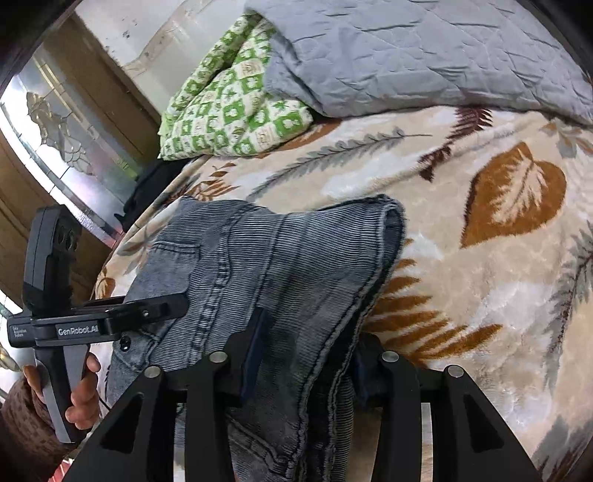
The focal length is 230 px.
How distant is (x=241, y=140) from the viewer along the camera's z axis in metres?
0.359

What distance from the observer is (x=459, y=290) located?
0.414 feet

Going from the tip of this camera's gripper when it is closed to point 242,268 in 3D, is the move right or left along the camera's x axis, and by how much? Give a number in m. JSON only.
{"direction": "left", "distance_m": 0.037}

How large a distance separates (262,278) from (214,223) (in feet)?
0.224

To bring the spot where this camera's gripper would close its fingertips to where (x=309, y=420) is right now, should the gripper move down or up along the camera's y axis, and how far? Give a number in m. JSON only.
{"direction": "down", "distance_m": 0.038}

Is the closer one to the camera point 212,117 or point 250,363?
point 250,363

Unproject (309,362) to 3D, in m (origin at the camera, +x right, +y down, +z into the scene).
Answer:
(0.004, 0.049, 0.095)

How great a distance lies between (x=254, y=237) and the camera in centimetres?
14.2

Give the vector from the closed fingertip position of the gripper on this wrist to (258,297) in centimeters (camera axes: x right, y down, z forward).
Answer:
(-2.5, -1.2, -0.2)

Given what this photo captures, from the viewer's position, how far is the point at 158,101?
0.718 metres

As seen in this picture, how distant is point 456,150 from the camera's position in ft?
0.563

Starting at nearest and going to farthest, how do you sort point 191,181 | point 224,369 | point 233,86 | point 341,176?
point 224,369, point 341,176, point 233,86, point 191,181

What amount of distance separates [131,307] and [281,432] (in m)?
0.126

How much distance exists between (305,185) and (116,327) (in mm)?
236

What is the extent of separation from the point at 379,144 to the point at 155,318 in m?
0.296

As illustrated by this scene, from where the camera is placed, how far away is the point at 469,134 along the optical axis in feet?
0.616

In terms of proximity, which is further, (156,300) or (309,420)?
(156,300)

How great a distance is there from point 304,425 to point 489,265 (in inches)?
6.13

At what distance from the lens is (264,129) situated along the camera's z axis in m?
0.333

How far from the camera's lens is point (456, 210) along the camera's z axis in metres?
0.158

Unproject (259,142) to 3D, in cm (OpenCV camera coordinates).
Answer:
(-6.9, -19.0, 34.8)

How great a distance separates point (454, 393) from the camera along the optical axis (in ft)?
0.173

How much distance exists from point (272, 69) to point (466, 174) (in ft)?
1.089

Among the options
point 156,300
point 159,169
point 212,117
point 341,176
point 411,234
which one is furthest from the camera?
point 159,169

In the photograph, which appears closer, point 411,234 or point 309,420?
point 309,420

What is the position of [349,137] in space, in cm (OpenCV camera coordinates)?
(7.0, -16.6, 28.8)

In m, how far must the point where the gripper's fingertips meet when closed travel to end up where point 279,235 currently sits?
0.050
